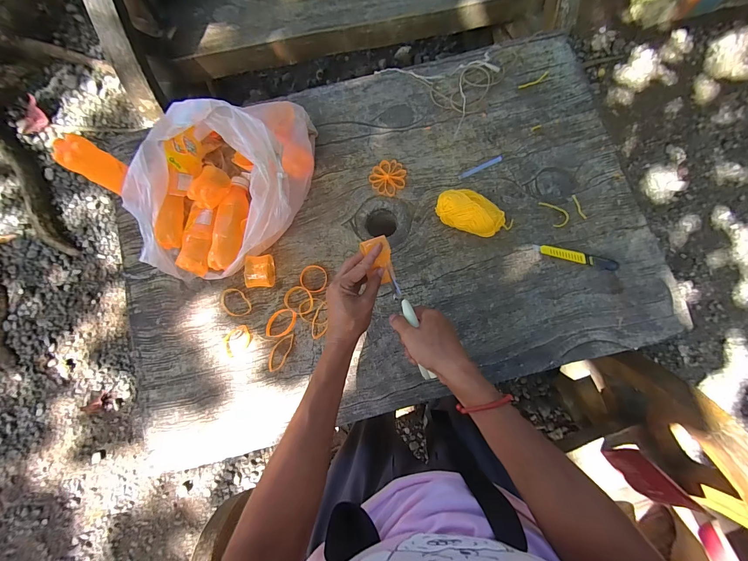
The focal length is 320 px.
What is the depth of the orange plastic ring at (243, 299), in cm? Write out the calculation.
Opposite edges: (220, 303), (251, 303)
Real span across the line of sight ≈ 5.3 cm
Span in pixels = 251 - 220 = 31 px
Depth = focal length * real span / span in pixels = 320 * 5.3 / 31 = 54.7 cm
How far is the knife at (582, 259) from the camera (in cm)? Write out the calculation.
Opposite edges: (535, 246), (619, 266)
Real span across the line of sight ≈ 14.8 cm
Span in pixels = sqrt((619 - 535)^2 + (266 - 246)^2) = 86 px
Depth = focal length * real span / span in pixels = 320 * 14.8 / 86 = 55.1 cm
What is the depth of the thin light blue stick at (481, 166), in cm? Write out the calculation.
Opposite edges: (459, 178), (502, 157)
Real span across the line of sight ≈ 8.9 cm
Span in pixels = sqrt((502 - 459)^2 + (178 - 157)^2) = 48 px
Depth = focal length * real span / span in pixels = 320 * 8.9 / 48 = 59.3 cm
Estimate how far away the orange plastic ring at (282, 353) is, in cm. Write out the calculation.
Opposite edges: (290, 333), (270, 372)
Real span across the line of sight ≈ 7.4 cm
Span in pixels = sqrt((290 - 270)^2 + (372 - 333)^2) = 44 px
Depth = focal length * real span / span in pixels = 320 * 7.4 / 44 = 53.8 cm
